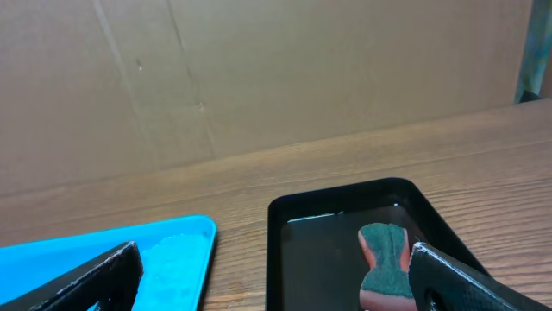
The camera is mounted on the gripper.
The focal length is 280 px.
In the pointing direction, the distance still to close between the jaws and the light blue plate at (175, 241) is 24.1 centimeters.
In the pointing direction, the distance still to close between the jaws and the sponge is 9.7 centimeters.
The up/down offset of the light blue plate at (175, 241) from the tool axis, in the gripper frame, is 21.0 centimeters down.
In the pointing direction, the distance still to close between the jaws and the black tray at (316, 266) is 15.8 centimeters.
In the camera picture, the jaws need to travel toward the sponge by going down.
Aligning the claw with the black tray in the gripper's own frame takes 4.7 centimeters right and 16.9 centimeters down.
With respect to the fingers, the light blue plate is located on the left.
